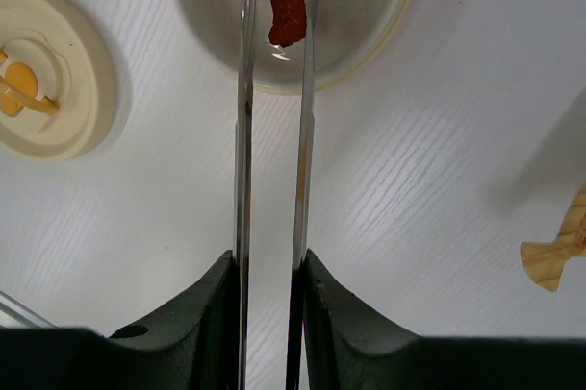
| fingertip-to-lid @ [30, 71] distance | 22 centimeters |
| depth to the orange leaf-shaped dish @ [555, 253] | 19 centimeters |
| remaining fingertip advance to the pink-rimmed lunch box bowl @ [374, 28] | 9 centimeters |
